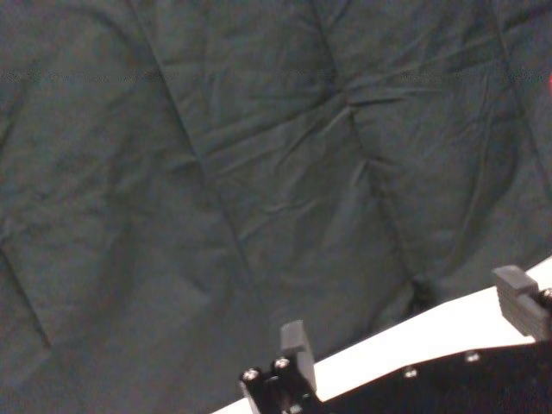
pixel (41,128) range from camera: 47.2 cm.
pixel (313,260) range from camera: 56.4 cm.
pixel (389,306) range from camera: 61.1 cm.
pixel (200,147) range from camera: 50.8 cm.
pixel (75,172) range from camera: 48.5 cm.
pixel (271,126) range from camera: 52.5 cm.
